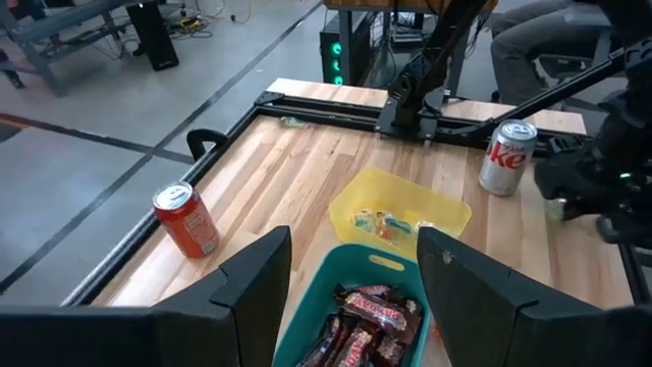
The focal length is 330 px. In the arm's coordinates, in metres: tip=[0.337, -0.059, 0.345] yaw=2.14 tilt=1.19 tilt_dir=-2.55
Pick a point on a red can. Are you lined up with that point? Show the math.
Red can: pixel (181, 213)
Going straight down, the gripper lands: below the image
Offset right in the image ≈ -0.229 m
Offset up in the image ≈ 0.251 m
Image right, in the arm's axes = (cos(yaw), sin(yaw)) = (cos(2.14), sin(2.14)) = (-0.539, 0.842)
Image up, in the arm's axes = (-sin(yaw), cos(yaw)) = (-0.842, -0.539)
Move = offset right × image right + offset up × image up = -0.229 × (-0.539, 0.842) + 0.251 × (-0.842, -0.539) = (-0.088, -0.328) m
New position = tip + move = (0.337, -0.059) + (-0.088, -0.328) = (0.249, -0.387) m
Length of the move = √((-0.088)² + (-0.328)²) = 0.340 m
Lined up (within 0.02 m)? 0.340 ≥ 0.02, so no
